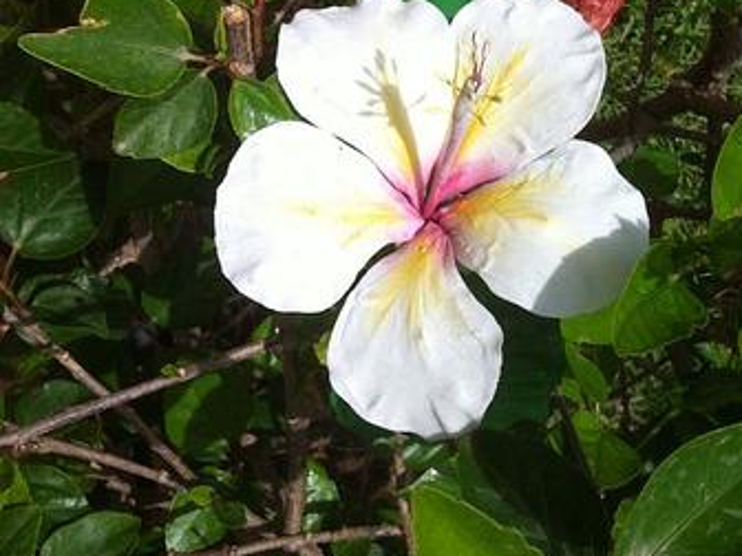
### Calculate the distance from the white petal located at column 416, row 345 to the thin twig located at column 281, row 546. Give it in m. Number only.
0.161

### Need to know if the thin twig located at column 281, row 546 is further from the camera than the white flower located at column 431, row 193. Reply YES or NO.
YES.

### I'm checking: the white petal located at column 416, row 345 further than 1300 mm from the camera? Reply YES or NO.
NO.

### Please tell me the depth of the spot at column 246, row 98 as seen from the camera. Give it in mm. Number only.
561

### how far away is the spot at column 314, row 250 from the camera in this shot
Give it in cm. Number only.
54.3

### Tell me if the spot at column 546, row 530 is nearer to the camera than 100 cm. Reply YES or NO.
YES.

